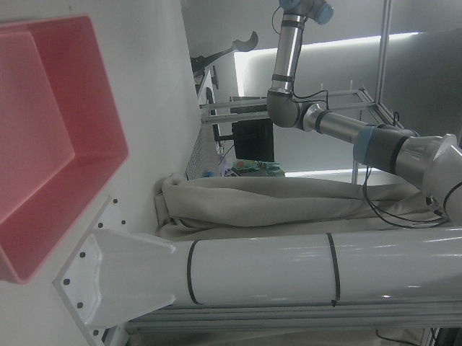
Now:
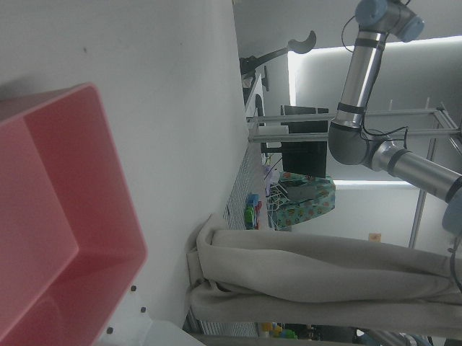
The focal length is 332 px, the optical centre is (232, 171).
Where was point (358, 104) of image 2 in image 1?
[288, 74]
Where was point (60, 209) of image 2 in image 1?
[62, 119]
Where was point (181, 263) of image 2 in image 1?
[150, 203]
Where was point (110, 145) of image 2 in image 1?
[102, 62]
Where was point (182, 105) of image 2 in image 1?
[142, 72]
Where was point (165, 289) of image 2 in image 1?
[138, 218]
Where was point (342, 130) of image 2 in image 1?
[277, 95]
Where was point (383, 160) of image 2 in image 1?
[311, 121]
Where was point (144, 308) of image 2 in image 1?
[124, 221]
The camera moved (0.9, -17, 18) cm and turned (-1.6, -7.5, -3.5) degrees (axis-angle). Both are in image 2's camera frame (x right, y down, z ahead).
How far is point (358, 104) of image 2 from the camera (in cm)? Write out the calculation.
In image 1: (288, 74)
Lens distortion: small
Corrected for the turn = (288, 74) rotated by (1.6, 7.5, 3.5) degrees = (341, 66)
Parallax in y = 66 − 104 = -38 px
Pixels from centre = 66 − 171 = -105 px
Depth = (focal length × move down − pixels from centre × move ahead) ÷ parallax = (332 × (-17) − (-105) × 18) ÷ (-38) = (-5644 − (-1890)) ÷ (-38) = -3754 ÷ (-38) = 98.8 cm
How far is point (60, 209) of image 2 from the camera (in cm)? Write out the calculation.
In image 1: (62, 119)
Lens distortion: small
Corrected for the turn = (62, 119) rotated by (1.6, 7.5, 3.5) degrees = (116, 104)
Parallax in y = 104 − 209 = -105 px
Pixels from centre = 104 − 171 = -67 px
Depth = (focal length × move down − pixels from centre × move ahead) ÷ parallax = (332 × (-17) − (-67) × 18) ÷ (-105) = (-5644 − (-1206)) ÷ (-105) = -4438 ÷ (-105) = 42.3 cm
